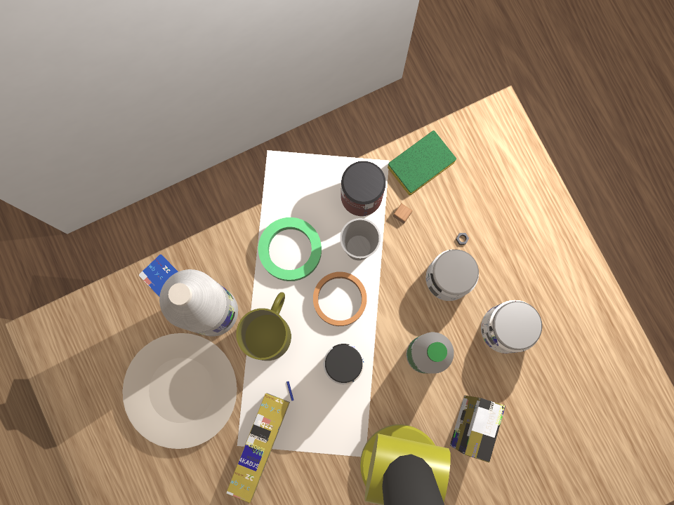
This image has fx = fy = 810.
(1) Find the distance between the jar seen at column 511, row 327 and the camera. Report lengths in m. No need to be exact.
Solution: 1.3 m.
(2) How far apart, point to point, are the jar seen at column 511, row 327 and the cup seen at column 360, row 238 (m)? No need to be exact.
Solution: 0.3 m.
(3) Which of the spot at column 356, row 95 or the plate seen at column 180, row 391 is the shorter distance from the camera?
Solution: The plate seen at column 180, row 391.
